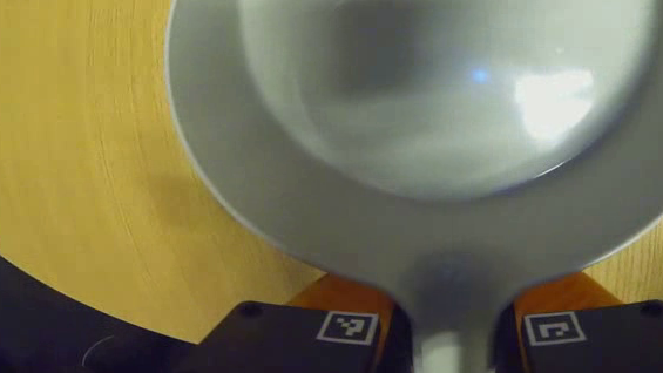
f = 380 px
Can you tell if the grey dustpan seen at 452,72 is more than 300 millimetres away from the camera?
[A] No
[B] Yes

A

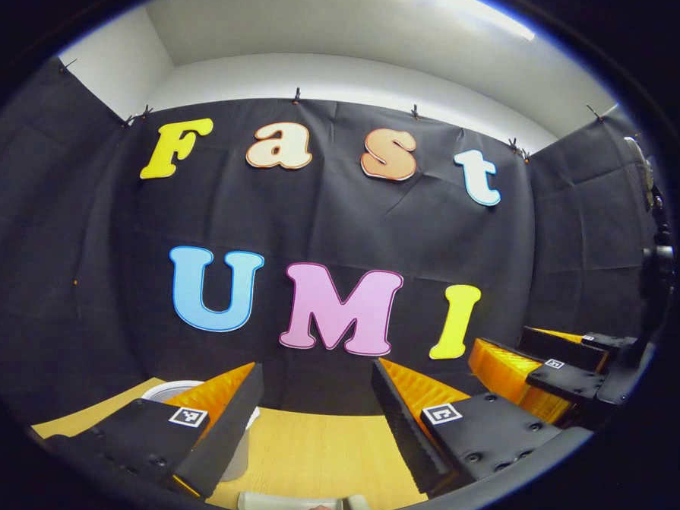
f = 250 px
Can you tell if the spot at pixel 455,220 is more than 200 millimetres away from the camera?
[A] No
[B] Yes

B

